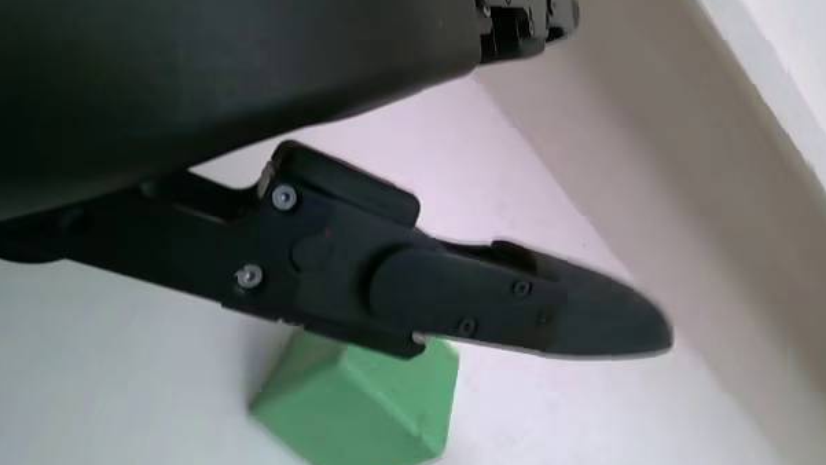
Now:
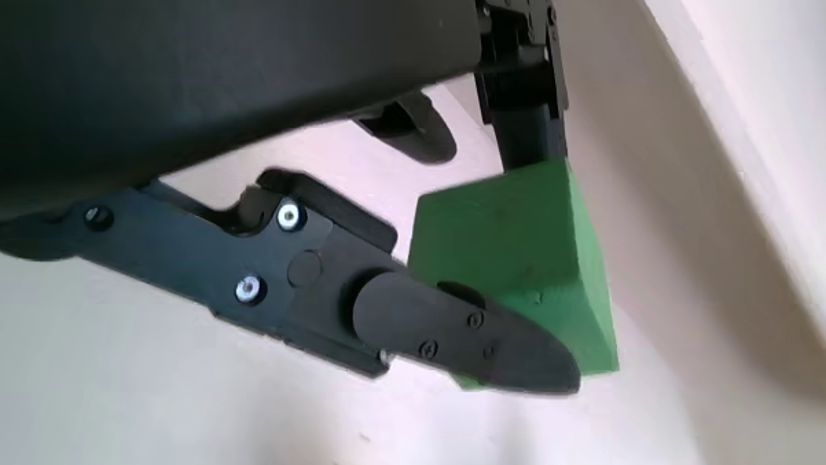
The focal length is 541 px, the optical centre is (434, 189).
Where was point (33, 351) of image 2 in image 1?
[210, 384]
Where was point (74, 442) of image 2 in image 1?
out of view
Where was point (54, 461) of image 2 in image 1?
out of view
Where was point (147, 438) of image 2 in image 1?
out of view
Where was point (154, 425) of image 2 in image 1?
out of view
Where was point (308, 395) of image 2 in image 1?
out of view
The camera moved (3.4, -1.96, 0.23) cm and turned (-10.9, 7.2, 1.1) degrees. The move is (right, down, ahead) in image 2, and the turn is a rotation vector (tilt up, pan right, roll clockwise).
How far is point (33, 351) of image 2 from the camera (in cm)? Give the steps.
In image 1: (210, 384)
Lens distortion: small
Corrected for the turn = (210, 384) rotated by (10.9, -7.2, -1.1) degrees = (142, 287)
Parallax in x = 142 - 33 = 109 px
Pixels from centre = 142 - 434 = -292 px
Depth = (focal length * move right - pixels from centre * move ahead) / parallax = (541 * 3.4 - (-292) * 0.23) / 109 = (1839.4 - (-67.16)) / 109 = 1906.56 / 109 = 17.5 cm
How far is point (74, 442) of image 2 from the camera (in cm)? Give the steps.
In image 1: out of view, so can't triangulate
Depth by eye: about 16.6 cm
